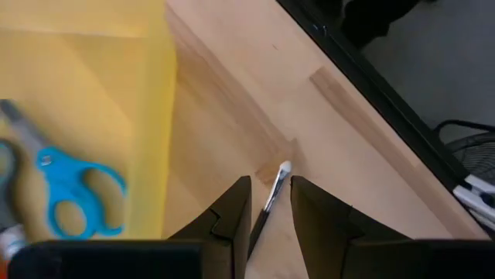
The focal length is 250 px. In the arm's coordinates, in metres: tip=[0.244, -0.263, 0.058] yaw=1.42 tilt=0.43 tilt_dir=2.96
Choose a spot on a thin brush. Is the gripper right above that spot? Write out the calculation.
Thin brush: pixel (282, 168)
Going straight down, the gripper lands at: (262, 176)
Gap right in the image: about 0.015 m
Gap up in the image: about 0.006 m
Image right, in the arm's axes = (cos(yaw), sin(yaw)) = (cos(1.42), sin(1.42)) = (0.150, 0.989)
Image up, in the arm's axes = (-sin(yaw), cos(yaw)) = (-0.989, 0.150)
Move = gap right * image right + gap up * image up = 0.015 * (0.150, 0.989) + 0.006 * (-0.989, 0.150) = (-0.004, 0.016) m
Target = tip + move = (0.244, -0.263) + (-0.004, 0.016) = (0.240, -0.247) m
Length of the move = sqrt((-0.004)^2 + 0.016^2) = 0.016 m
Lined up (within 0.02 m)? 0.016 < 0.02, so yes
